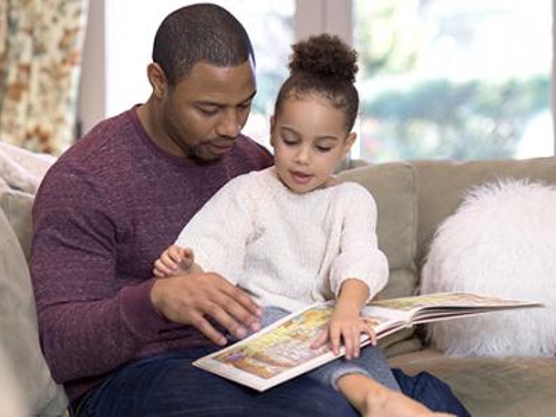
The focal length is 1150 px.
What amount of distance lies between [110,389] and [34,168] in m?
0.70

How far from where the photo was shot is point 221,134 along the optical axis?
5.93 ft

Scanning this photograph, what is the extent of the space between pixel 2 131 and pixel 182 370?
116 inches

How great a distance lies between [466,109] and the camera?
442 centimetres

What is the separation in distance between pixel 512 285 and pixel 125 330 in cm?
91

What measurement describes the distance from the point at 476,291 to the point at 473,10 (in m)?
2.37

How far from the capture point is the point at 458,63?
4.41 m

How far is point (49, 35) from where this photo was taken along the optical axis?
14.6ft

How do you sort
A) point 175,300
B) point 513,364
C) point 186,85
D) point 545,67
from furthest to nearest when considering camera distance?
1. point 545,67
2. point 513,364
3. point 186,85
4. point 175,300

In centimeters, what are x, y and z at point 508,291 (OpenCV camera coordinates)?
(45, 16, 223)

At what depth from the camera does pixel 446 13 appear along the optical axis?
174 inches

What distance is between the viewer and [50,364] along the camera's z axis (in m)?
1.74

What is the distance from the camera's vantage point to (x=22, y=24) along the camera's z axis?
443cm

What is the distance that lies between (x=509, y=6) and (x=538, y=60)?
24cm

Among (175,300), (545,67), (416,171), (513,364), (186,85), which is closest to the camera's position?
(175,300)

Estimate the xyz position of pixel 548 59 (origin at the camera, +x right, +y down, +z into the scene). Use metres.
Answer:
(1.01, -0.56, 4.29)

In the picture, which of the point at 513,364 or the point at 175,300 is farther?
the point at 513,364

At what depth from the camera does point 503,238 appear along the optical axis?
7.57ft

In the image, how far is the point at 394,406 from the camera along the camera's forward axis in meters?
1.61

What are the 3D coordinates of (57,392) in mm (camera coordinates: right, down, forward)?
(-342, 286, 1771)

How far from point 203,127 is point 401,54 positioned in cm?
277

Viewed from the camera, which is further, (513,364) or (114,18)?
(114,18)

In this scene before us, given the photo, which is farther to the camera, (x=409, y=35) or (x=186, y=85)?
(x=409, y=35)
